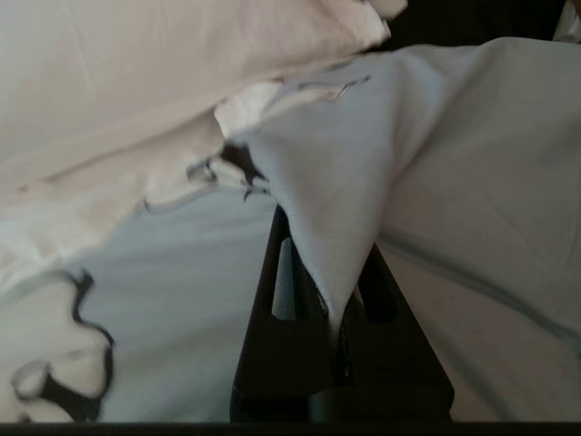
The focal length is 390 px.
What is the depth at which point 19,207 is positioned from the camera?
1.986 feet

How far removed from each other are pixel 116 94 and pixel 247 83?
0.639ft

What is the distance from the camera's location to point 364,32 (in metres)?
0.64

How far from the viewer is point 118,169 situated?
64.3 cm

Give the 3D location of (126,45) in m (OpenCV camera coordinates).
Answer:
(-0.241, -0.252, 0.573)

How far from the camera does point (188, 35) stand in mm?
587

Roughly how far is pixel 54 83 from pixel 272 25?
0.33 m

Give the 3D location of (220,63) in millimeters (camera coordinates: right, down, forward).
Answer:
(-106, -234, 597)

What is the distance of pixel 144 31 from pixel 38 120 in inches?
7.89

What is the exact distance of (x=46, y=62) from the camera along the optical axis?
0.56m

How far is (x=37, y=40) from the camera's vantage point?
575 millimetres

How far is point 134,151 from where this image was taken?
2.073ft

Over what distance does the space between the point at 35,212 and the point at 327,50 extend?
0.52 metres

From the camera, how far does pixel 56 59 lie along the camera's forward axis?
1.844ft

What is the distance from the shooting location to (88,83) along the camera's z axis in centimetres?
56.4

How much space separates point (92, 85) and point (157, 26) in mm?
130

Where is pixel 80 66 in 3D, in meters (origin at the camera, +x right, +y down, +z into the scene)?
(-0.302, -0.218, 0.562)

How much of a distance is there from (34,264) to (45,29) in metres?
0.35
